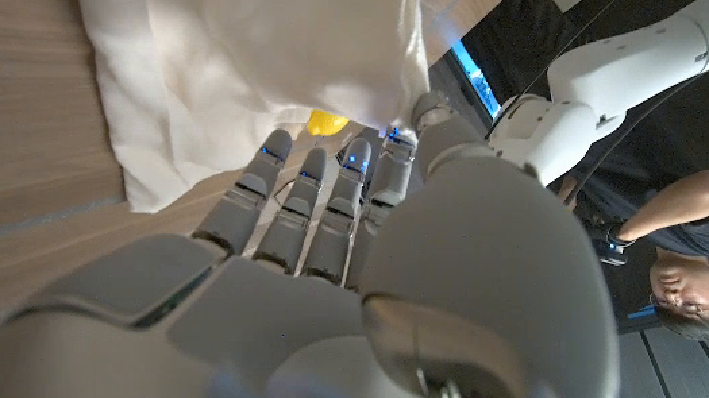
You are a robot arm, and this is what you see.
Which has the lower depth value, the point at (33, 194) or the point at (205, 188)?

the point at (33, 194)

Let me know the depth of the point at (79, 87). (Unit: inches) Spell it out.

nine inches

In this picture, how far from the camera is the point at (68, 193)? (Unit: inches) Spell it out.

twelve inches

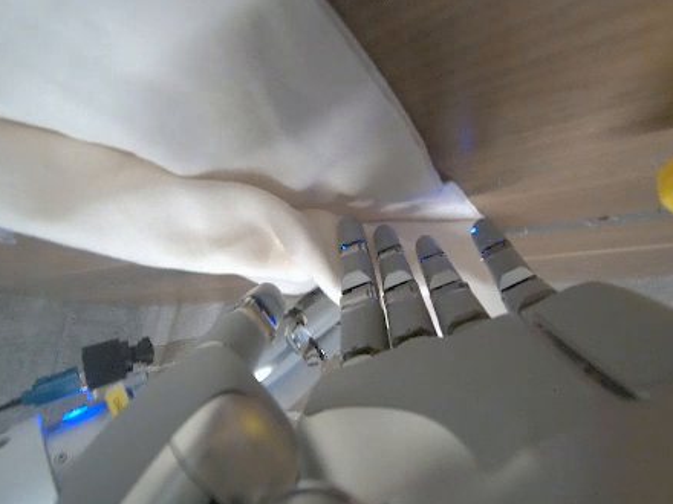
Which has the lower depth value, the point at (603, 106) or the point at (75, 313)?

the point at (603, 106)

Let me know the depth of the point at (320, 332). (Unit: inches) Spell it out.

eleven inches

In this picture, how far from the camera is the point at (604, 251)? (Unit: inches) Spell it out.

twelve inches

